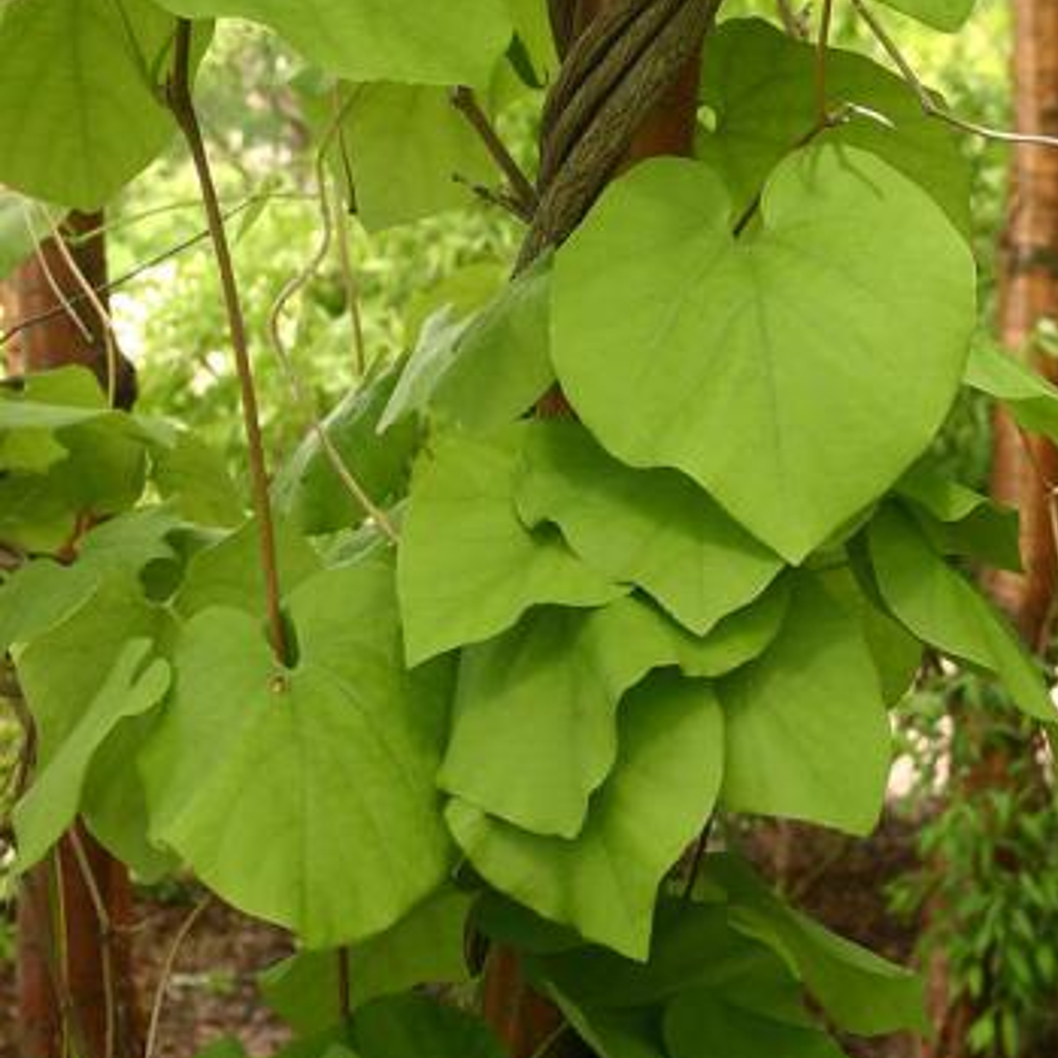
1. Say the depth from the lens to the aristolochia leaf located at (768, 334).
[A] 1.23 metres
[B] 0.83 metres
[A]
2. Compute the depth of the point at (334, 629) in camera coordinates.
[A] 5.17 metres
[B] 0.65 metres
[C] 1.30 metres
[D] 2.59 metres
[C]
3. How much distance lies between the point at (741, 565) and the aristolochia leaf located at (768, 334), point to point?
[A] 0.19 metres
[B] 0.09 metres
[B]
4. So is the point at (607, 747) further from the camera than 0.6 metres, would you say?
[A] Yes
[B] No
[A]
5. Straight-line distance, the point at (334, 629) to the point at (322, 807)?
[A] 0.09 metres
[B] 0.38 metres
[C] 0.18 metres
[A]
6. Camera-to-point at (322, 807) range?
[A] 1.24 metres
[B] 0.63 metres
[A]
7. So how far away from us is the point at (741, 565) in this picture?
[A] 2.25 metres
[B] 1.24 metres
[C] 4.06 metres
[B]
